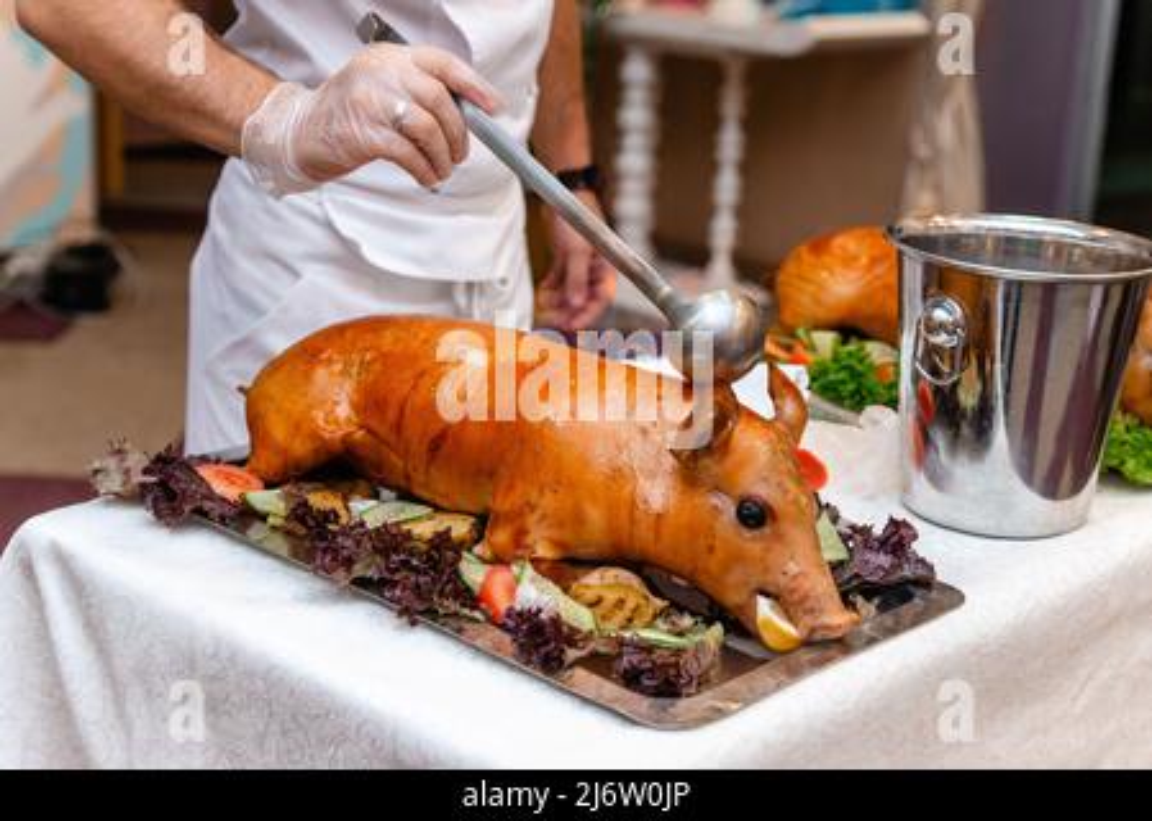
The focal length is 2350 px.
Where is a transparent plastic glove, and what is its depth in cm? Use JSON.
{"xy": [365, 119], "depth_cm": 172.9}
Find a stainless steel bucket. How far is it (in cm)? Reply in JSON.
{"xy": [1012, 365], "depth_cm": 173.8}
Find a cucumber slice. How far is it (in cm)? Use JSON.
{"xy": [550, 599], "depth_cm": 158.4}
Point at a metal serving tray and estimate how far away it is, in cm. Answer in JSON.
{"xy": [645, 709], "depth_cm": 147.2}
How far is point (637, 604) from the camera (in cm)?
159.3
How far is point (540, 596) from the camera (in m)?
1.582
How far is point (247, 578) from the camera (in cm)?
164.7
